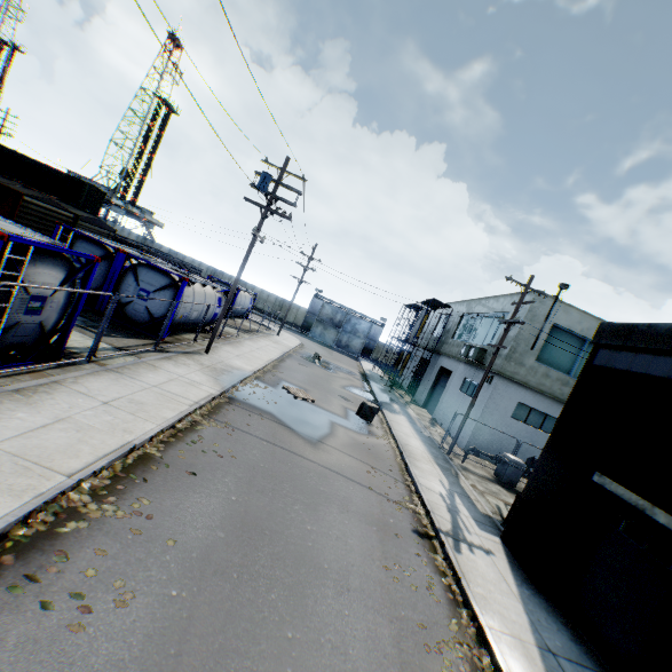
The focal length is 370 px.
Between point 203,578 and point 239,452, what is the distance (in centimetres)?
441

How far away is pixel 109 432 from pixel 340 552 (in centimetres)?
542

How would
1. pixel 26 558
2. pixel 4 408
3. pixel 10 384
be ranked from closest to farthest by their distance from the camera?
pixel 26 558, pixel 4 408, pixel 10 384

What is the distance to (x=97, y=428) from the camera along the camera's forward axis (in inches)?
305

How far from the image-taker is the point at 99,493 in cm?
620

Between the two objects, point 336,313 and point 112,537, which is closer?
point 112,537

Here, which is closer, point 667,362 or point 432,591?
point 667,362

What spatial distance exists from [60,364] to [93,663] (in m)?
8.21

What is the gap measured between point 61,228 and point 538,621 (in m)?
21.3

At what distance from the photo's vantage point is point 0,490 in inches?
206

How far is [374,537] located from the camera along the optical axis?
27.6ft

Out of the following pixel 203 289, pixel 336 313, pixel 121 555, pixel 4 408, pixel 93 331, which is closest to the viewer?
pixel 121 555

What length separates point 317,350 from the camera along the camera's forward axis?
41082 mm

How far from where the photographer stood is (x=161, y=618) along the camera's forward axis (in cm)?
457

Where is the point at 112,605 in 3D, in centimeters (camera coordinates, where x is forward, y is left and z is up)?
(450, 273, -331)

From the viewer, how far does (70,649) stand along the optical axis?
3871 millimetres

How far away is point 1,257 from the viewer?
761cm

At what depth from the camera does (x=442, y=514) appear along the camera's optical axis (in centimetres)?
1081

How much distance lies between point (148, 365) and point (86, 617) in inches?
372

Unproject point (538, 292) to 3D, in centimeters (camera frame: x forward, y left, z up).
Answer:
(1820, -1024, 215)

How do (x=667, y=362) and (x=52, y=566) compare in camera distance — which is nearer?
(x=52, y=566)

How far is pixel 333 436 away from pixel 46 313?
976 centimetres

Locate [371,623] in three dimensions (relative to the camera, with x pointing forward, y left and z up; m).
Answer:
(5.86, -0.59, -4.71)
